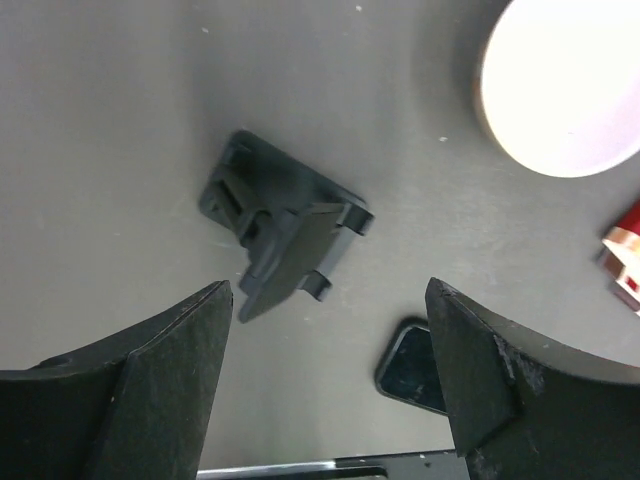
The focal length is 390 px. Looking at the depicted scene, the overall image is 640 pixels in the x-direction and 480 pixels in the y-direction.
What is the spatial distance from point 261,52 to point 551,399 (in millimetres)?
270

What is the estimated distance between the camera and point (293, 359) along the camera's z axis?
337mm

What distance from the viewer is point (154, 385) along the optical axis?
0.280 ft

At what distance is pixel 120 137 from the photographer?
0.284 meters

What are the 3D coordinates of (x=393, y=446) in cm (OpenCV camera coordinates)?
(6.4, 19.3, 36.4)

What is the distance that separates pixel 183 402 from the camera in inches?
4.00

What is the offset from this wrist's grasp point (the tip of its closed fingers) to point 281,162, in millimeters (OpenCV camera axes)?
(-33, -77, 139)

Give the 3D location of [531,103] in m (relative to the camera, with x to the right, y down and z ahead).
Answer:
(0.120, -0.080, 0.225)

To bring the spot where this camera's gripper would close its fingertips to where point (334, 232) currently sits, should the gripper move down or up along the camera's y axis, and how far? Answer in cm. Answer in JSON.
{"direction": "up", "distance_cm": 2.4}

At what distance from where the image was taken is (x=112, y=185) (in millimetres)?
294

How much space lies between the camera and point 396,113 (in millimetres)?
280

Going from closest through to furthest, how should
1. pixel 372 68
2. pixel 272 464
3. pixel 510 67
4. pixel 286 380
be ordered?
pixel 510 67 < pixel 372 68 < pixel 286 380 < pixel 272 464

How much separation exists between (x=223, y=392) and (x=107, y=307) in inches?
4.84

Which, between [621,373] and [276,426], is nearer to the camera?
[621,373]

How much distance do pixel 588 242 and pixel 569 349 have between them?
10.89 inches

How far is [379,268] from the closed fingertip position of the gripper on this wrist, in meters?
0.170

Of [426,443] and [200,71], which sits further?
[426,443]

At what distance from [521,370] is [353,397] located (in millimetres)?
298

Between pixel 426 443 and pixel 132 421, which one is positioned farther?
pixel 426 443

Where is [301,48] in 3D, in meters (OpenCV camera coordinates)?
(-0.016, -0.132, 0.268)

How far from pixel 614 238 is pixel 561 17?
17.0 cm

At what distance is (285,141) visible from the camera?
0.286 metres

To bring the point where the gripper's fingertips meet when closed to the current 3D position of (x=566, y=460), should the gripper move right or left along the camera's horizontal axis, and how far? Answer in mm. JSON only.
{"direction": "right", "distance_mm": 39}

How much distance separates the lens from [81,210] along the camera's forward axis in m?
0.299

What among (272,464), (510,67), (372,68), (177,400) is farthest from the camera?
(272,464)

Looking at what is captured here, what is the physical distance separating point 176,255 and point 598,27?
1.042ft

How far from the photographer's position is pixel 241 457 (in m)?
0.367
